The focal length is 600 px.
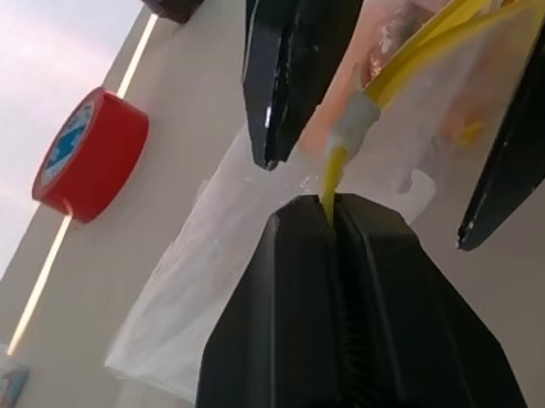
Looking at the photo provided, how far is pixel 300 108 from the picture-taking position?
0.374ft

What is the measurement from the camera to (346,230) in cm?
8.2

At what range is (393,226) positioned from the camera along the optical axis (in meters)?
0.081

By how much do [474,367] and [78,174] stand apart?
47.2 cm

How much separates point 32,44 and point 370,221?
88.4 centimetres

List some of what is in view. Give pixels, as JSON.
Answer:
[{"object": "yellow seal strip", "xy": [471, 8]}]

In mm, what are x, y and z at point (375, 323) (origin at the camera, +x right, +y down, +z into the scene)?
(11, 13, 67)

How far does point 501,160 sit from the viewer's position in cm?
10.1

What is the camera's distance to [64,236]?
57.5cm

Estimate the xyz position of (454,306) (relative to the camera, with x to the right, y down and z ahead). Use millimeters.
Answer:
(21, 12, 70)

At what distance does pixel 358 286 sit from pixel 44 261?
0.566 metres

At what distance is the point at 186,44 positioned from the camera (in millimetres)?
574

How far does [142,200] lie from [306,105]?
366 mm

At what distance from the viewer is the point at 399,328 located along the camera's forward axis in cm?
6.5

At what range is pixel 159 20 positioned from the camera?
696 millimetres
